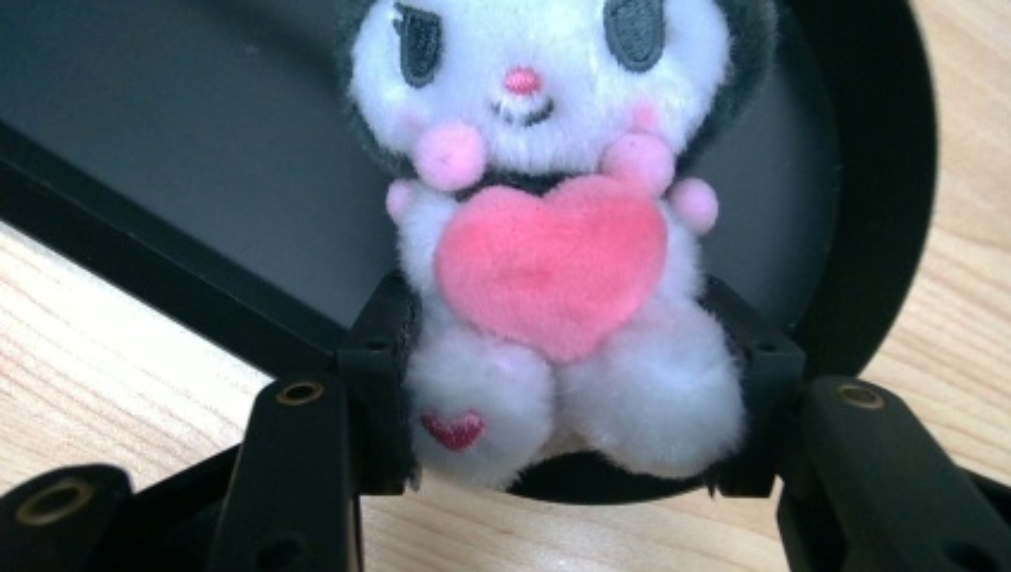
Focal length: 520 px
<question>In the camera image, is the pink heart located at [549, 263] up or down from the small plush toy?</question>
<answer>down</answer>
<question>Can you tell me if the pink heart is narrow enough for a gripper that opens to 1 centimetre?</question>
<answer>no</answer>
